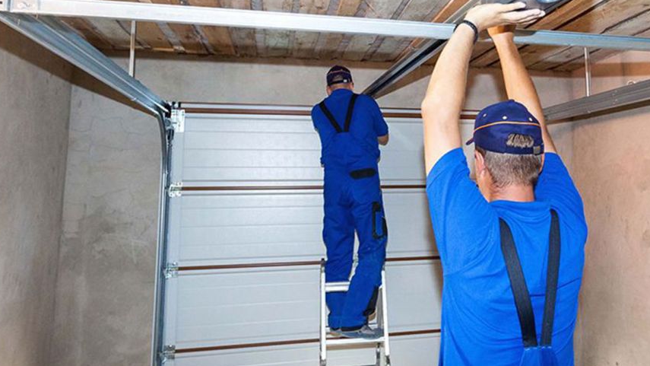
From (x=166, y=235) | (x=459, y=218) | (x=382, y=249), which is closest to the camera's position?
(x=459, y=218)

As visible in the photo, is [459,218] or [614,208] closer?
[459,218]

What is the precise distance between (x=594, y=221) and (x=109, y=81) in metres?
4.02

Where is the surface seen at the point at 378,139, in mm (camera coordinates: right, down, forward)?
(495, -385, 4249)

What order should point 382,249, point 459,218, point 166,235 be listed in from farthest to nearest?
1. point 166,235
2. point 382,249
3. point 459,218

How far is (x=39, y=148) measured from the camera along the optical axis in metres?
3.89

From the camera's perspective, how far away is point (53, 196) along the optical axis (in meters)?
4.16

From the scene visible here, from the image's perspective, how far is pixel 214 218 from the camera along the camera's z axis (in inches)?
171

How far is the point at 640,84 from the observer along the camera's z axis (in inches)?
107

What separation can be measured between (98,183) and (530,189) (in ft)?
12.6

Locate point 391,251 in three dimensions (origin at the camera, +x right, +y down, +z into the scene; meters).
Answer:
(0.62, 0.61, 4.37)

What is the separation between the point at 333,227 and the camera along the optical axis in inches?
142

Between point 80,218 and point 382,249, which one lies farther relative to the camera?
point 80,218

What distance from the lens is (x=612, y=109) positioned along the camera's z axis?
394 cm

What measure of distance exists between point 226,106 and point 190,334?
6.24 ft

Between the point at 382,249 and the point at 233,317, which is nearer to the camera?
the point at 382,249

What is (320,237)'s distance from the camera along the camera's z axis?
432cm

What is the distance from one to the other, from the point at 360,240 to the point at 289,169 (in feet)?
3.69

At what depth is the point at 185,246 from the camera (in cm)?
432

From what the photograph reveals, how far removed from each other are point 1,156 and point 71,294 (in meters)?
1.40

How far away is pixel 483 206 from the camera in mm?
1248

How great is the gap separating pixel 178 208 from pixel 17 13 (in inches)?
104

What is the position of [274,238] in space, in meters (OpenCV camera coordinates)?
(-0.40, 0.47, 4.33)
